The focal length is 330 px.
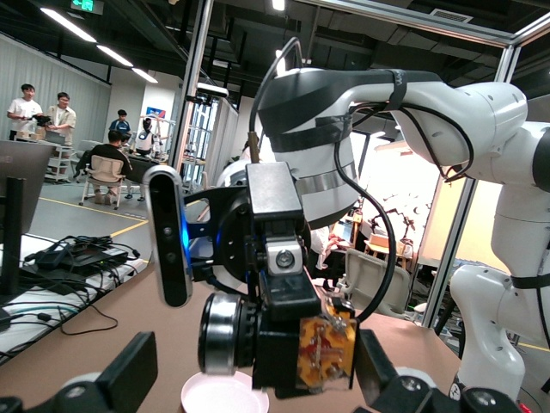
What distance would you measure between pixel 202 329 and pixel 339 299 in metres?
0.07

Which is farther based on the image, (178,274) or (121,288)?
(121,288)

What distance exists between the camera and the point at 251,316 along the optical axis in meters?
0.16

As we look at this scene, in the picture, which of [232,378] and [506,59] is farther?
[506,59]

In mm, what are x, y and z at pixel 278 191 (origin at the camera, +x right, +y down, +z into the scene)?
(1, -10, 187)

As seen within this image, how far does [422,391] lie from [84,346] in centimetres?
89.1

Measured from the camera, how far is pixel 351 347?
0.14 m

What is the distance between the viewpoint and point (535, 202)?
0.51m

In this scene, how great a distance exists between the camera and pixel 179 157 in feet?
4.23

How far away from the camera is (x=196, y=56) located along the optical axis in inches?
48.90

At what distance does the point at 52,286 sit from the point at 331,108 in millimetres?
1018

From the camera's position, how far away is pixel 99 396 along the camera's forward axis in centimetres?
10.3

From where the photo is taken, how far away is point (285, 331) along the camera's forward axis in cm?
14.5

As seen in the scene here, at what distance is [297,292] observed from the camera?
14.7 cm

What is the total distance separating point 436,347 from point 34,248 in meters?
1.49

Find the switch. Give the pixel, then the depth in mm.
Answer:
[326, 350], 145 mm

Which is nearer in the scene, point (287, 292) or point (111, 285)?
point (287, 292)

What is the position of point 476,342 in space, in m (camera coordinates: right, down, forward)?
(0.438, 0.292, 0.728)
